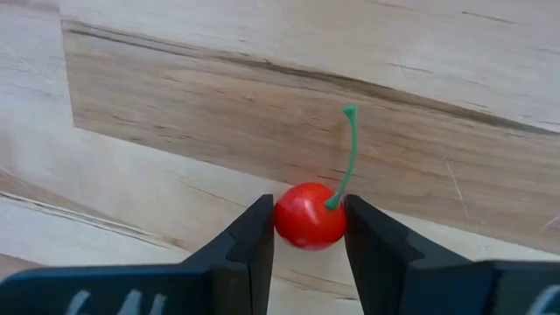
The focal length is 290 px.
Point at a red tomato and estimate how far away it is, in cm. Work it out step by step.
Position in the image: (310, 226)
Edges: (291, 188), (326, 246)
Apparent size = √((326 − 291)² + (246 − 188)²) = 68 px
Real size ≈ 2.3 cm
Distance from the camera = focal length × real size / apparent size = 290 × 2.3 / 68 = 9.8 cm
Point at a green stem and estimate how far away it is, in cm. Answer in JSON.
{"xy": [351, 110], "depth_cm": 8.9}
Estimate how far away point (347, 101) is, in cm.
9.1
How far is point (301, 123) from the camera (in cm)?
9.8
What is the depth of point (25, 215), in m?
0.146
